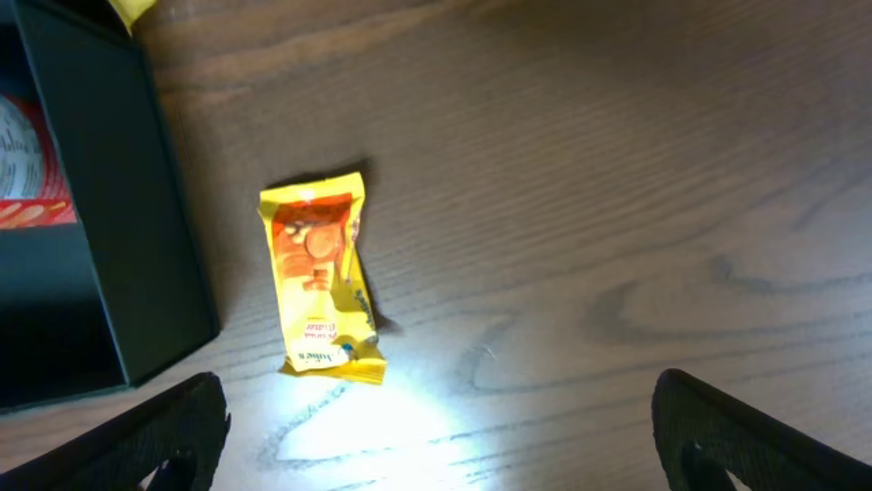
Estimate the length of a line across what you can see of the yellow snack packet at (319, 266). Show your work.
True span ≈ 11.2 cm
Edge pixels: (309, 183), (334, 376)
Span in the image = sqrt((334 - 309)^2 + (376 - 183)^2) = 195 px
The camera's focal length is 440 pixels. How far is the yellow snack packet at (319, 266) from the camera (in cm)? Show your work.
Distance = focal length * true span / span in the image = 440 * 11.2 / 195 = 25.3 cm
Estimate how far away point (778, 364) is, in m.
0.274
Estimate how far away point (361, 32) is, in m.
0.258
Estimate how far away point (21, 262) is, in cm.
27.5
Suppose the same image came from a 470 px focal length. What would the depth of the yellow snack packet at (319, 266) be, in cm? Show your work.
Distance = focal length * true span / span in the image = 470 * 11.2 / 195 = 27.0 cm
